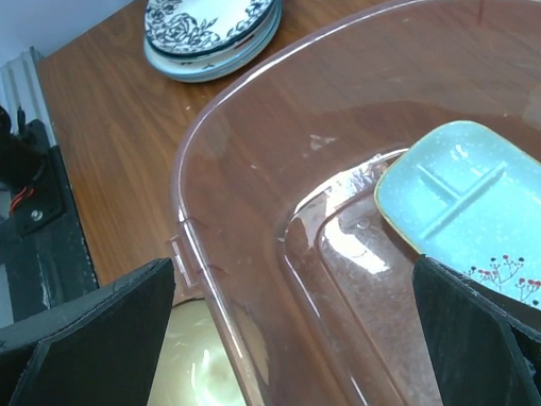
> Am I right that the spot at (304,188) is closer to the camera than the spot at (280,47), or not?
Yep
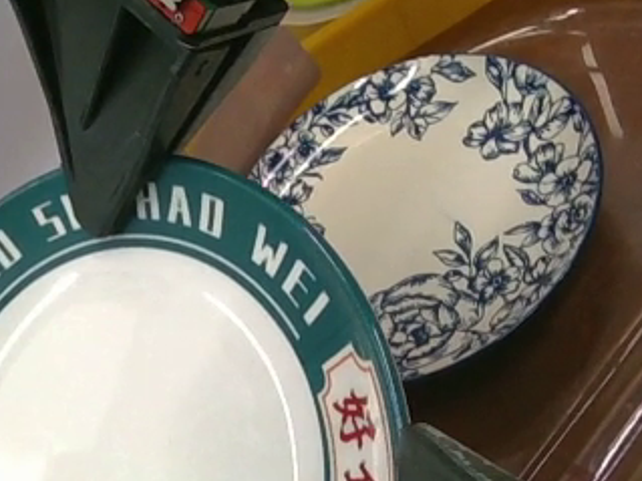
> Am I right that the spot at (226,180) is closer to the camera than the spot at (335,103), or not?
Yep
